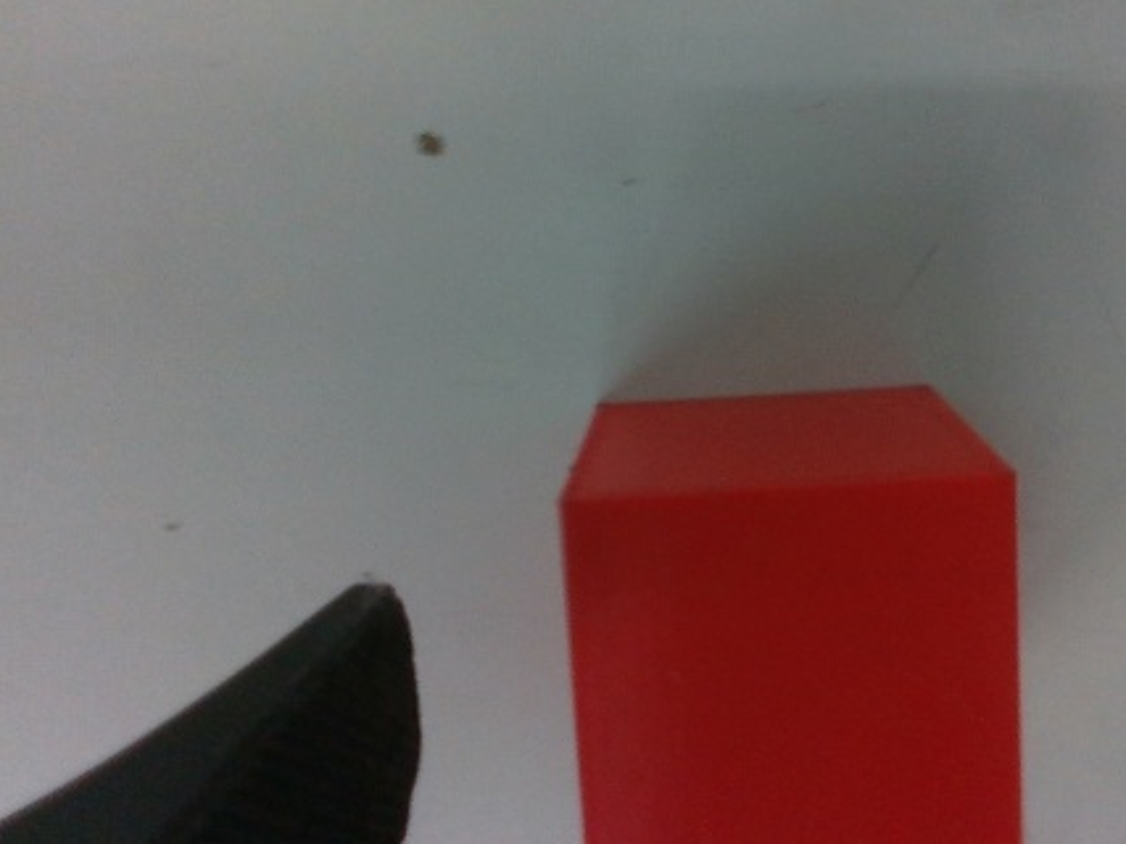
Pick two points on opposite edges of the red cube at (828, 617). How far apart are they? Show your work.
True size ≈ 4.6 cm
Endpoints: (570, 623), (1015, 614)
Apparent size = √((1015 − 570)² + (623 − 614)²) = 445 px
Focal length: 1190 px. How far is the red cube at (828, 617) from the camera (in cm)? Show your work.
Distance from the camera = focal length × true size / apparent size = 1190 × 4.6 / 445 = 12.3 cm
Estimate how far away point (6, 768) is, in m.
0.175
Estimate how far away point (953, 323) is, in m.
0.168
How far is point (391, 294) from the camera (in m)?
0.165
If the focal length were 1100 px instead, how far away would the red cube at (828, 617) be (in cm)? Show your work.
Distance from the camera = focal length × true size / apparent size = 1100 × 4.6 / 445 = 11.4 cm
